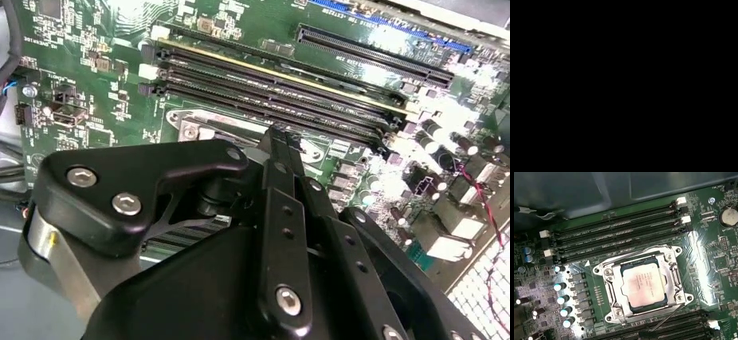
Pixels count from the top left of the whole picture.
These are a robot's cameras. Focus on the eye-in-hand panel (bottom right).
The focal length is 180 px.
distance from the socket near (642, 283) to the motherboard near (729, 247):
4.3 in.
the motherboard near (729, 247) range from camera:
7.9 in.
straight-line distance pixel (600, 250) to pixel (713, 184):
5.8 in.
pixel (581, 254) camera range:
8.0 in.
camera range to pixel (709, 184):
7.9 in.
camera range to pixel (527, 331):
8.0 in.
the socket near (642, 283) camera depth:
7.6 in.
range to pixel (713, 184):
8.0 in.
